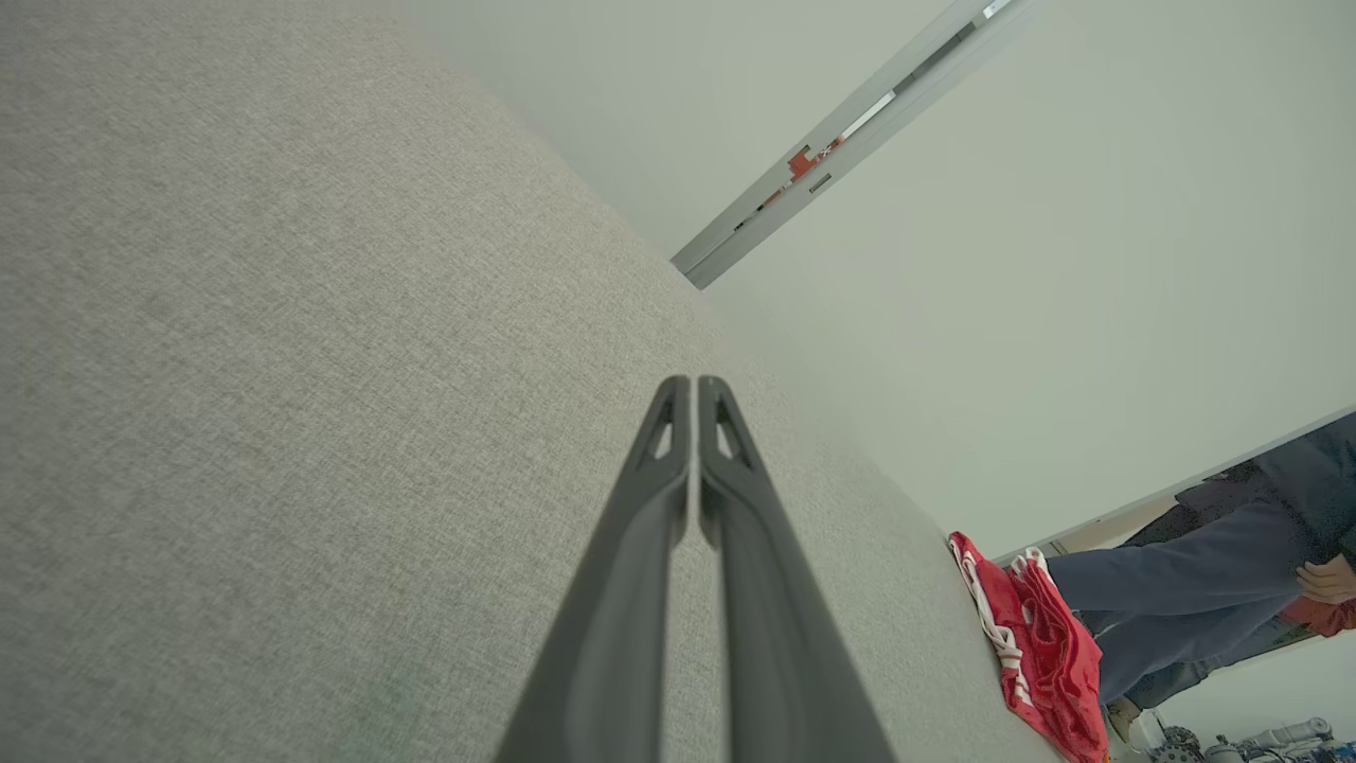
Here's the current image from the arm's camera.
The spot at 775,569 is 15 centimeters above the table.
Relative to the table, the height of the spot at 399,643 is 0 centimeters.
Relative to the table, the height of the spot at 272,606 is 0 centimeters.
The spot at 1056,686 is 3 centimeters above the table.
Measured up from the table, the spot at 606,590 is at 14 centimeters.
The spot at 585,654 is 14 centimeters above the table.
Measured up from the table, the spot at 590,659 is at 14 centimeters.
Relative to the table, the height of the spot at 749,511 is 15 centimeters.
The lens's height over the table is 19 centimeters.
